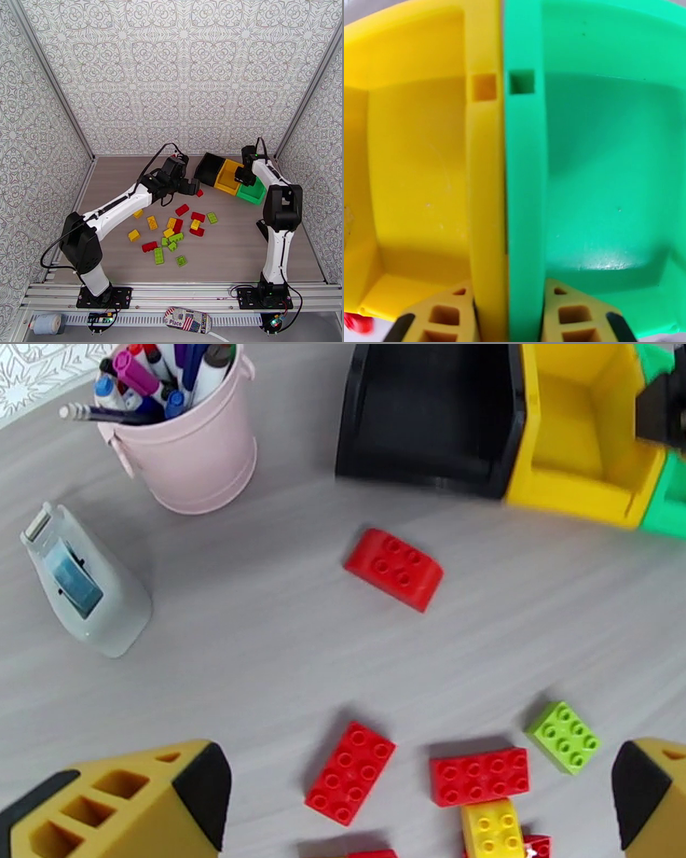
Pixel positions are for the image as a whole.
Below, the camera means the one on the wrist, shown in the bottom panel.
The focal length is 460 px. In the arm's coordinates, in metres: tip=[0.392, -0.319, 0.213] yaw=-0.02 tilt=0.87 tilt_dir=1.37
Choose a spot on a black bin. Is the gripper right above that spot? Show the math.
Black bin: at (431, 383)
Going straight down, the gripper lands at: (347, 748)
Error right in the picture ≈ 0.060 m
Error up in the picture ≈ 0.292 m
Picture right, in the arm's axes = (cos(yaw), sin(yaw)) = (cos(-0.02), sin(-0.02)) = (1.000, -0.020)
Picture up, in the arm's axes = (-sin(yaw), cos(yaw)) = (0.020, 1.000)
Move = error right · picture right + error up · picture up = 0.060 · (1.000, -0.020) + 0.292 · (0.020, 1.000) = (0.066, 0.291) m
Target = tip + move = (0.392, -0.319) + (0.066, 0.291) = (0.458, -0.028) m
Length of the move = √(0.066² + 0.291²) = 0.298 m
Lined up (within 0.02 m)? 0.298 ≥ 0.02, so no
